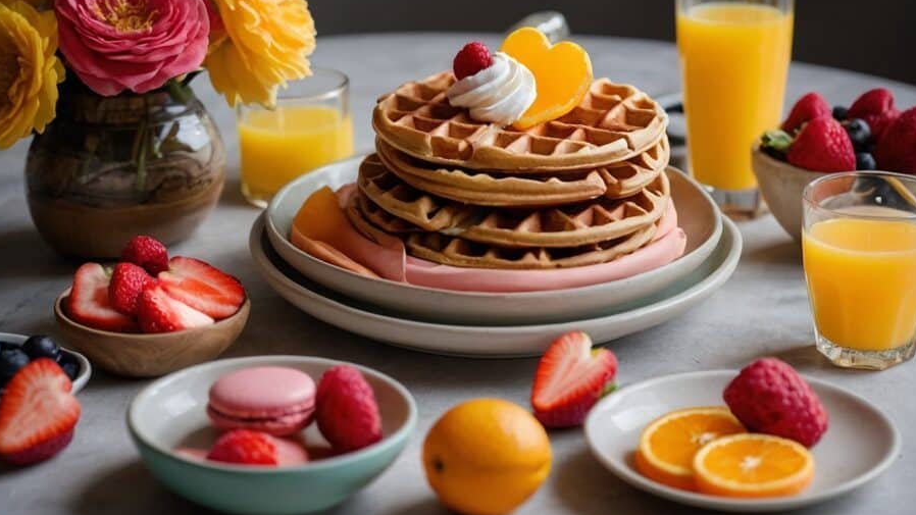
From where the camera stands, is the stoneware bowl of berries at pixel 271,432 or the waffle at pixel 506,220 closer?
The stoneware bowl of berries

Okay, the fruit bowl at pixel 249,482 versus the stacked white plate at pixel 482,308: which one's closer to the camera?
The fruit bowl

What's the depth of the spot at 194,382 in this frame?
39.7 inches

Depth of the white ceramic plate at pixel 492,336 from the viewer?
42.2 inches

Is the spot at 248,433 further away from the camera than the spot at 234,70?
No

